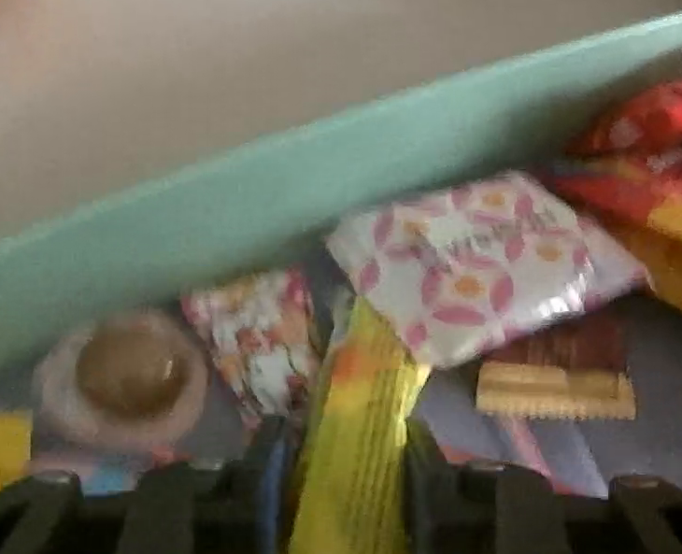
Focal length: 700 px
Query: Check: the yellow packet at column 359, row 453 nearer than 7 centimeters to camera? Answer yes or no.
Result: No
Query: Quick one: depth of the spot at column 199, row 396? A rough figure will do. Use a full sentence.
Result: The spot at column 199, row 396 appears at a camera distance of 19 centimeters.
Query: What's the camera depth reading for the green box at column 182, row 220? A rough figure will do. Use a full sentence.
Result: The depth of the green box at column 182, row 220 is 17 centimeters.
